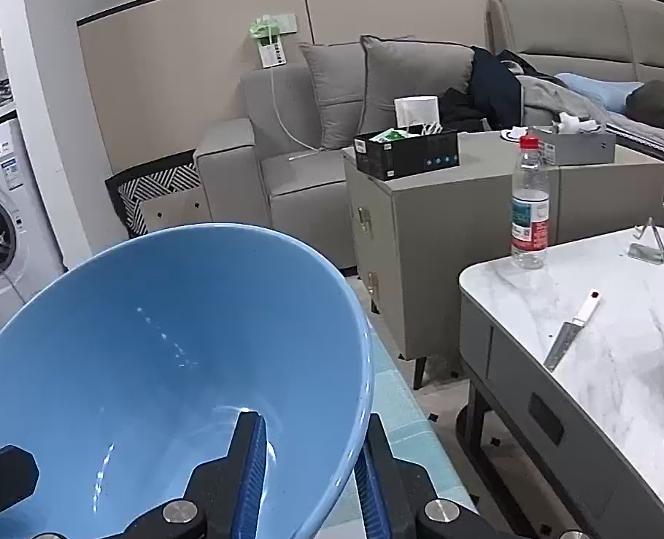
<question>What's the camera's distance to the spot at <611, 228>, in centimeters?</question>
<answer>88 centimeters</answer>
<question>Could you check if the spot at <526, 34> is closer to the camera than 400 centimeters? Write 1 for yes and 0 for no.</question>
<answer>1</answer>
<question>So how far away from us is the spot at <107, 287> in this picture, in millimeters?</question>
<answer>190 millimeters</answer>
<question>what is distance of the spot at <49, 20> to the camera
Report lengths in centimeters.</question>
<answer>131 centimeters</answer>
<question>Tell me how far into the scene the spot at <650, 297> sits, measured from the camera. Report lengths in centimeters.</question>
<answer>60 centimeters</answer>
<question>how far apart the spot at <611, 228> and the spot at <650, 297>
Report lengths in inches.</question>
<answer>13 inches</answer>
